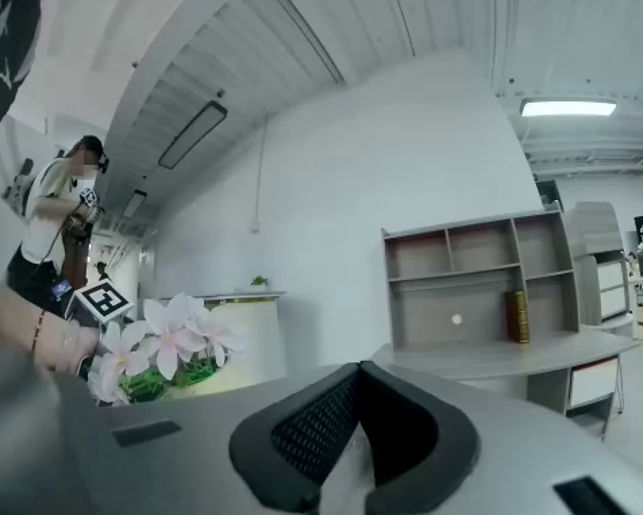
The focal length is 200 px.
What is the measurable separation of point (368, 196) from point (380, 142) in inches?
14.22

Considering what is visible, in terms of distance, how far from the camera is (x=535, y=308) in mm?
554

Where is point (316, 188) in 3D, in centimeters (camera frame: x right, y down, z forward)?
(-3.8, -44.8, 130.4)

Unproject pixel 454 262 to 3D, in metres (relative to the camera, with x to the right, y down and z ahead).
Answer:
(0.596, 0.023, 0.796)

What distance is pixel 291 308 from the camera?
131.5 centimetres

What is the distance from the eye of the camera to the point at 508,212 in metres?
0.704

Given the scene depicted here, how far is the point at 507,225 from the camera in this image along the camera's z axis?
2.154ft

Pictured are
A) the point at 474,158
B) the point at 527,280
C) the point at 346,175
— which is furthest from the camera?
the point at 346,175

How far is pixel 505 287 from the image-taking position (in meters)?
0.666

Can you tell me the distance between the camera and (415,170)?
3.184 ft

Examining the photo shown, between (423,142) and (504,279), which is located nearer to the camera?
(504,279)

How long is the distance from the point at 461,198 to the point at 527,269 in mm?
461

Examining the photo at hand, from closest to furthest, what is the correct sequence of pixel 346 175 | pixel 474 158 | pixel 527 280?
pixel 527 280, pixel 474 158, pixel 346 175

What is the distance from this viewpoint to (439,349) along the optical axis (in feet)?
2.302

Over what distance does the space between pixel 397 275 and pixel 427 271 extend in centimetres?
14.7

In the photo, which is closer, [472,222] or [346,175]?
[472,222]

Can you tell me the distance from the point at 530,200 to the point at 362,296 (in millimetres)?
1003

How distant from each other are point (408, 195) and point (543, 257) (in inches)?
28.32

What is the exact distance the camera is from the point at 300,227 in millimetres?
1335

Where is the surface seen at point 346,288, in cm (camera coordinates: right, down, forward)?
(13.9, 17.7, 114.0)

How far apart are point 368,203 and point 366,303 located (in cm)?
56.0

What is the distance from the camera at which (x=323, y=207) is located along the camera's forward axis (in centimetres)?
125.9
